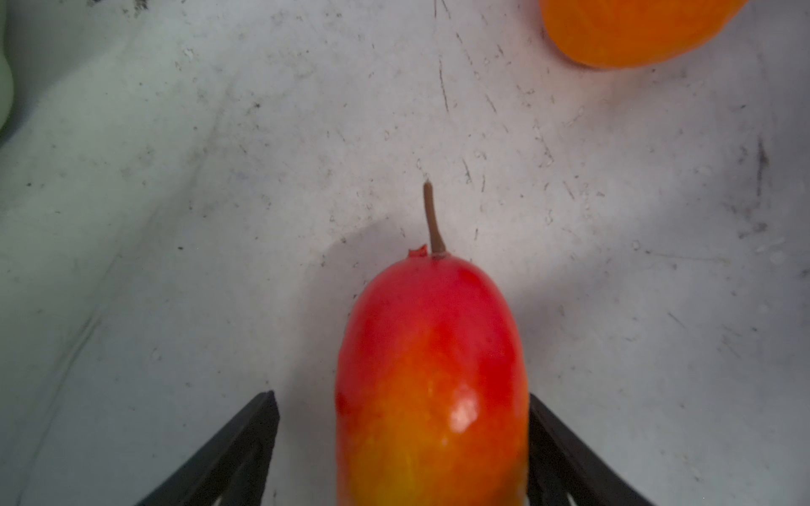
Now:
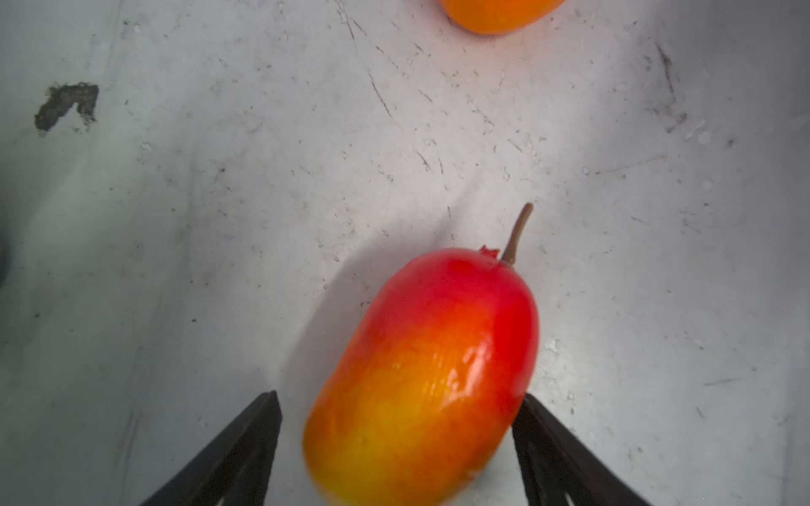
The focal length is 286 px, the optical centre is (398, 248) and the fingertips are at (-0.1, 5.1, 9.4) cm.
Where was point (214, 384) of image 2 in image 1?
[180, 319]
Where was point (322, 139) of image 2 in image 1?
[369, 111]
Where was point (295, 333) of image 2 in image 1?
[277, 302]
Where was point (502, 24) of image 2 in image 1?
[598, 57]
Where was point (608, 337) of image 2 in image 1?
[601, 429]
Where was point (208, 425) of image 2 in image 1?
[162, 359]
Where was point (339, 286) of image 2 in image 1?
[337, 270]
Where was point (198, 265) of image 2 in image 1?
[202, 193]
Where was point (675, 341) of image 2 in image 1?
[671, 461]
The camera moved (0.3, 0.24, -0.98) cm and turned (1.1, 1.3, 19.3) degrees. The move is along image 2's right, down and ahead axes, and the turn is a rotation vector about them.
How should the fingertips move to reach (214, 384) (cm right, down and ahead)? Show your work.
Match in image 1: (180, 319)
Lens distortion: small, but non-square pixels can throw off triangulation
Depth by eye ≈ 11.4 cm
Right of the camera ≈ -7.4 cm
Down from the camera ≈ 5.1 cm
From the fingertips = (right, down, depth) − fingertips = (-7.4, 5.1, 11.4) − (-0.1, 5.1, 9.4) = (-7.3, 0.0, 2.0) cm
Would the fingertips close on that exact spot? no
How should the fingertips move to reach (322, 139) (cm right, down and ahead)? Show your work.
Match in image 1: (369, 111)
Lens distortion: small
With the camera's turn undone = (369, 111) rotated by (-1.1, -1.3, -19.3) degrees = (320, 135)
Parallax in y = 135 − 139 = -4 px, too small to triangulate
Depth by eye ≈ 12.1 cm
Right of the camera ≈ -3.2 cm
Down from the camera ≈ -4.3 cm
From the fingertips = (right, down, depth) − fingertips = (-3.2, -4.3, 12.1) − (-0.1, 5.1, 9.4) = (-3.1, -9.4, 2.7) cm
Would the fingertips close on that exact spot? no
